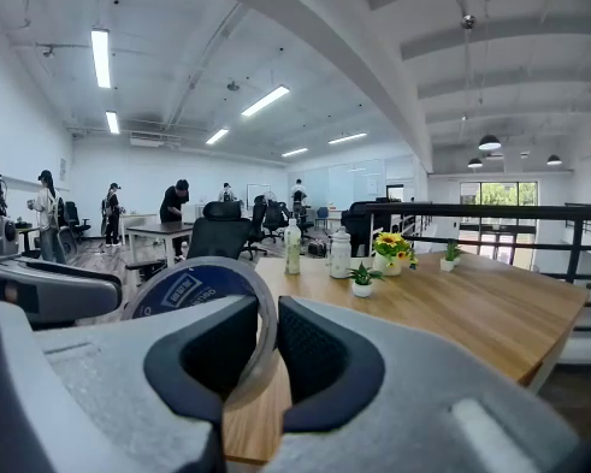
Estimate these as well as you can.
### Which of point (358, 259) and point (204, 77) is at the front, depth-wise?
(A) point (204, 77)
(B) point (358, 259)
(B)

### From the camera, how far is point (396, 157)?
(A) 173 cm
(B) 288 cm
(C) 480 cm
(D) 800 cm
(C)

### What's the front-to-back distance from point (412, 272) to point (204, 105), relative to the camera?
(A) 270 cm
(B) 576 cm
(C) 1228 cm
(A)

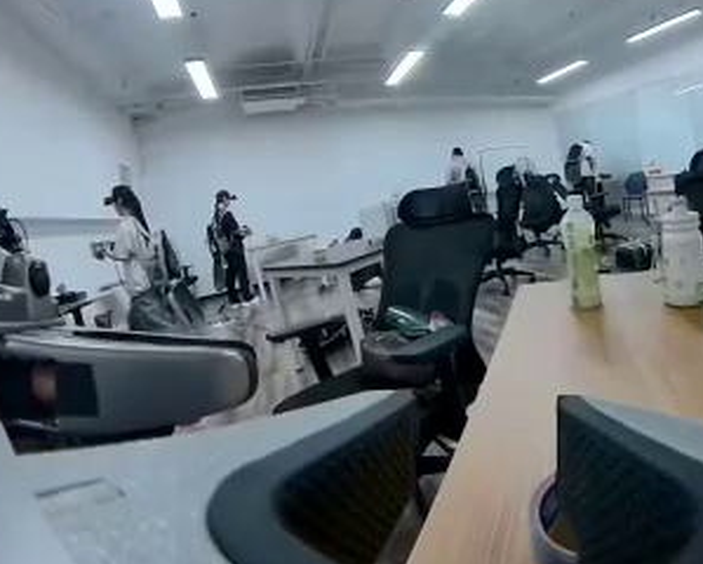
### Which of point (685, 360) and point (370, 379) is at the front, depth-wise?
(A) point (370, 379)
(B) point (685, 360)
(B)

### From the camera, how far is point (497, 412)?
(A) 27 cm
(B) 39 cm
(B)

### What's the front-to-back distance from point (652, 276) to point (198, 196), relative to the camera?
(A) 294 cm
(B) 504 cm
(B)

